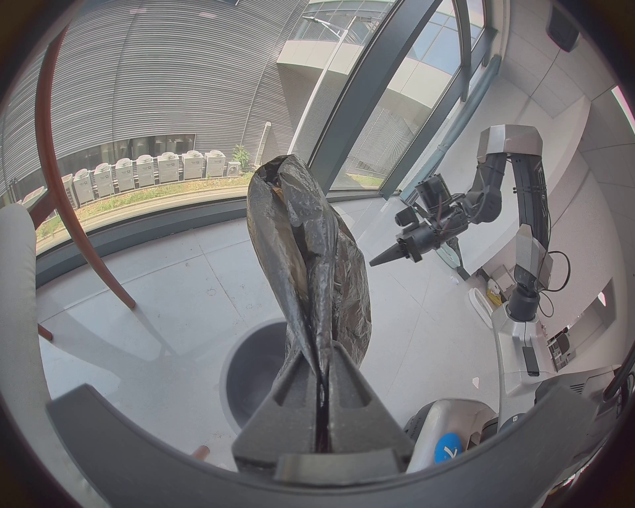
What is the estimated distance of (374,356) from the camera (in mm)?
571

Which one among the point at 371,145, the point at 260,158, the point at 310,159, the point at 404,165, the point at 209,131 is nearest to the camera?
the point at 209,131

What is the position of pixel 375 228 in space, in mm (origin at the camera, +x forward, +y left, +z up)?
(1327, -461, 205)

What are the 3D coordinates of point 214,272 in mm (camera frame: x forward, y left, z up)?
(532, 352, -60)

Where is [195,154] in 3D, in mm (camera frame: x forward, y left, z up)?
(490, 442, 364)

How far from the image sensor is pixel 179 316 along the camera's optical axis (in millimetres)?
390

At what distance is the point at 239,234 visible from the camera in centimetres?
69.2

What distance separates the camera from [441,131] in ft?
5.93

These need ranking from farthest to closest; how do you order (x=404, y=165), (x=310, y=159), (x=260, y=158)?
(x=404, y=165) > (x=310, y=159) > (x=260, y=158)

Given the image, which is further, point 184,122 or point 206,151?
point 206,151

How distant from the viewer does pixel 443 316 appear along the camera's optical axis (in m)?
0.94

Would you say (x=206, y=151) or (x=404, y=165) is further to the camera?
(x=404, y=165)

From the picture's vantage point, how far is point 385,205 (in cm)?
193.1

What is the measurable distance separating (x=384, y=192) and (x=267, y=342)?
2240 mm

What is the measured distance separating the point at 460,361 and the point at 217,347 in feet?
4.01

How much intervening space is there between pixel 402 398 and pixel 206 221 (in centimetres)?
103.7

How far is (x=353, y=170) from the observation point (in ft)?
4.26

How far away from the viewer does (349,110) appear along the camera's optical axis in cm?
67.0

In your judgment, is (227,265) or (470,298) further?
(470,298)

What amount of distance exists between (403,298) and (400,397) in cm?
51.8

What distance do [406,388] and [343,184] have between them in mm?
1401

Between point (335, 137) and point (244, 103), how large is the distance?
18.41 inches

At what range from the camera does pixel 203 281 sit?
0.49 meters
